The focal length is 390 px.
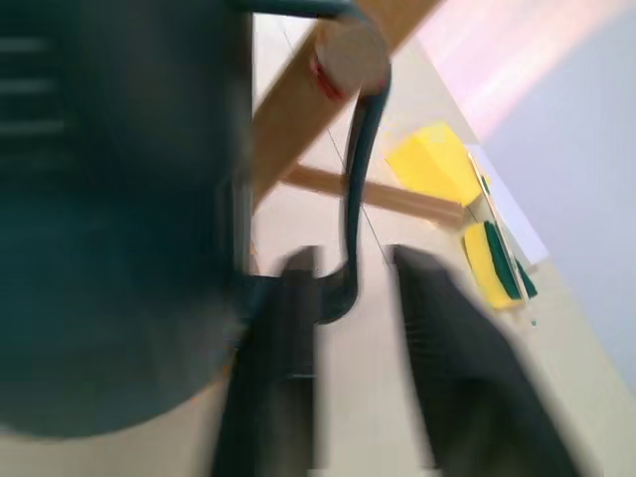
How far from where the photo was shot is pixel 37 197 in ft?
0.19

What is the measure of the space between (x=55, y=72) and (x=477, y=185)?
438 mm

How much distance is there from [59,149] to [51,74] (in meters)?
0.01

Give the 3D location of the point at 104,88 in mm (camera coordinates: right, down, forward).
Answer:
(-28, -20, 53)

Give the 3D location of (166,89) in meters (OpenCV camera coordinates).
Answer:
(-0.021, -0.022, 0.057)

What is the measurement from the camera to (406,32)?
11.0 centimetres

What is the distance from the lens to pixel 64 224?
60 millimetres

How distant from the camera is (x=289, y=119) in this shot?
0.13m

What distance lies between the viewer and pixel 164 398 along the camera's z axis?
9.5cm

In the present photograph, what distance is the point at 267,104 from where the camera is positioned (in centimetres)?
13.0

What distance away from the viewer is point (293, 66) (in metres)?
0.12

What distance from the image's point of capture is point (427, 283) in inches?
2.99

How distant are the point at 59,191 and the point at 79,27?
0.02 m

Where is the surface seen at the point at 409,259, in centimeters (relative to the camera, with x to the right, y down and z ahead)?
(2.1, 0.5, 8.6)

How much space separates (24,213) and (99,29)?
0.03 meters

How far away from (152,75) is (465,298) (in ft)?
0.21

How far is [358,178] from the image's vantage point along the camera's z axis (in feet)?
0.29
